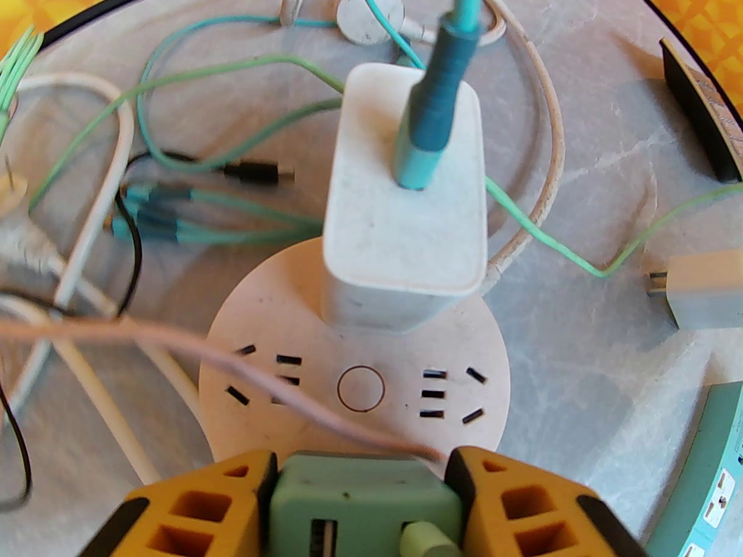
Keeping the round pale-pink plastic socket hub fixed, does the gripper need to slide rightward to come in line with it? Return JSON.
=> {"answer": false}
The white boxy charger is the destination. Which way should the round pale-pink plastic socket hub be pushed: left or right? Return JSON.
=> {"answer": "right"}
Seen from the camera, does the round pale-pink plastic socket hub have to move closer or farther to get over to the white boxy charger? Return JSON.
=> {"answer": "closer"}
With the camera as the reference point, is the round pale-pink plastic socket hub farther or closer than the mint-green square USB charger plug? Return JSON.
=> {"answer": "farther"}
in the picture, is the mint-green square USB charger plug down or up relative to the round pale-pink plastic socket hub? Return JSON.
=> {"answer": "down"}
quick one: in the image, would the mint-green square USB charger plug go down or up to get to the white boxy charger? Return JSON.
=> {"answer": "up"}
